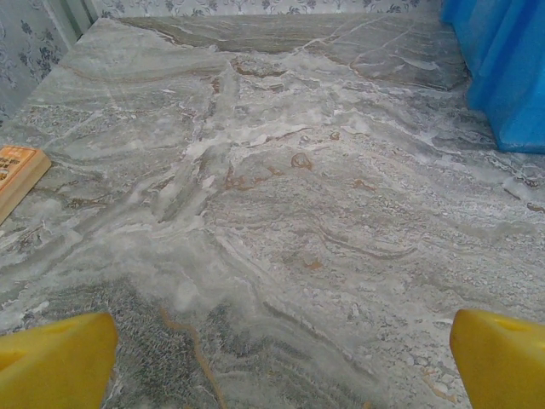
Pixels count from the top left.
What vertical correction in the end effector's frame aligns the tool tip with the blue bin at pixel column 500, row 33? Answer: 0.080 m up
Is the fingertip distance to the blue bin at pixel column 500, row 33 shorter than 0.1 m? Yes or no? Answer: no
